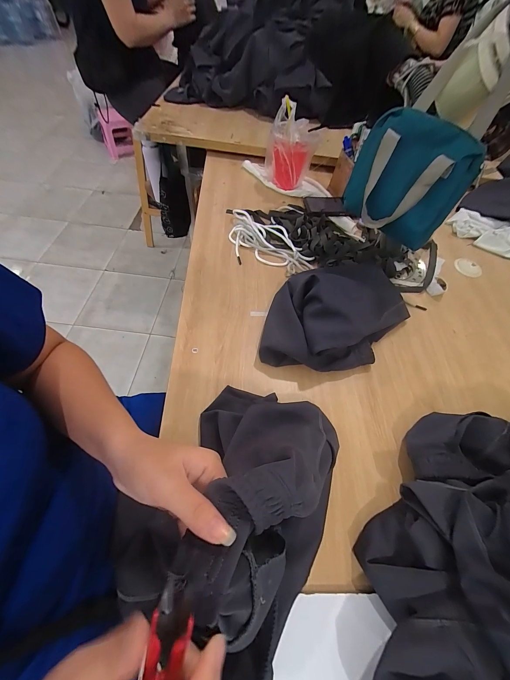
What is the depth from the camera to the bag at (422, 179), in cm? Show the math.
Opposite edges: (444, 120), (384, 234)
Physical size across the view ≈ 22.8 cm
Size in pixels = √((444 − 384)² + (234 − 120)²) = 129 px
Focal length ≈ 260 px
Depth = focal length × physical size ÷ size in pixels = 260 × 22.8 ÷ 129 = 46.0 cm
